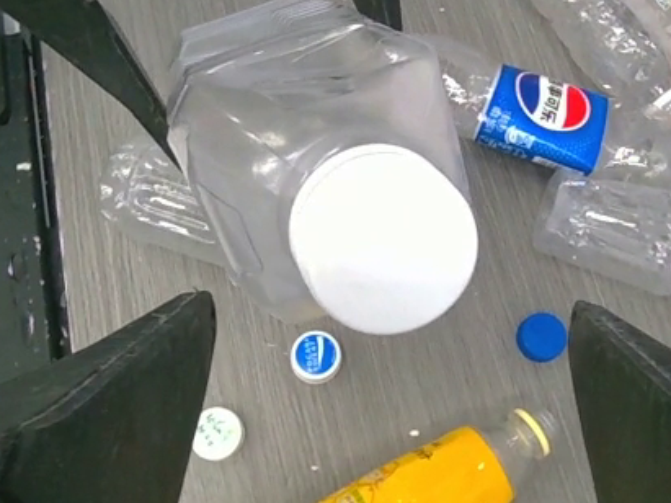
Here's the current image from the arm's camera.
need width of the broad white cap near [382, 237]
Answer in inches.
It measures about 1.7in.
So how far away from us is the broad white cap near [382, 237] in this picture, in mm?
Around 154mm.
